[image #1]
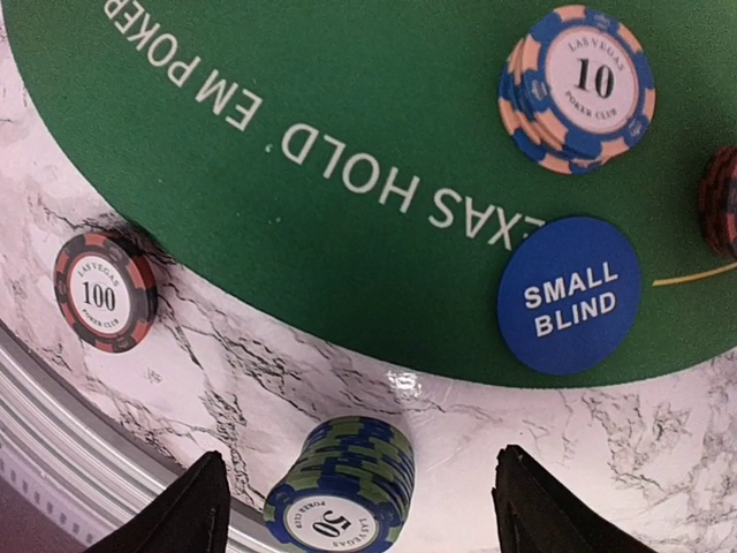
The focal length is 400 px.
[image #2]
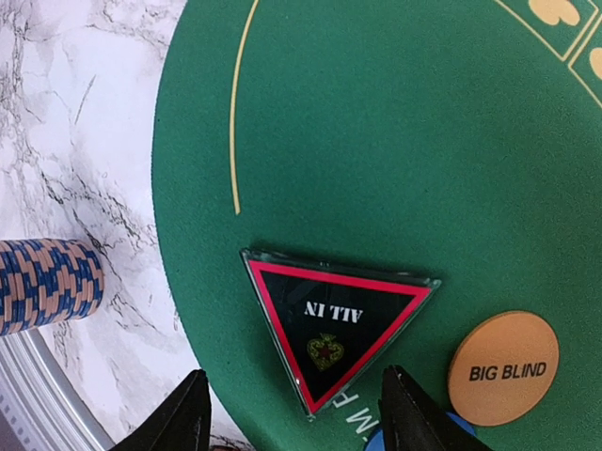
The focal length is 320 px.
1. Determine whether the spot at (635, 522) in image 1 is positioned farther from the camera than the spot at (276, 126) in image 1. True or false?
True
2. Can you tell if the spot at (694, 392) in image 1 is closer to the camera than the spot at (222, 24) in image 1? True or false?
False
